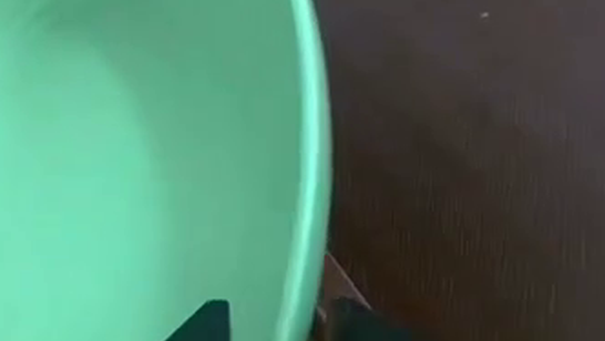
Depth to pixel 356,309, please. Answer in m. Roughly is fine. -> 0.10 metres
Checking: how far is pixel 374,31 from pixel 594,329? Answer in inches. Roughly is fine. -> 6 inches
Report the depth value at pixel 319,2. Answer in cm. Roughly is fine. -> 31 centimetres
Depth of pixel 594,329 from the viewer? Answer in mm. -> 205 millimetres
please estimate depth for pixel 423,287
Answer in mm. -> 234 millimetres
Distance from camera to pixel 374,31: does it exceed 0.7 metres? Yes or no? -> no
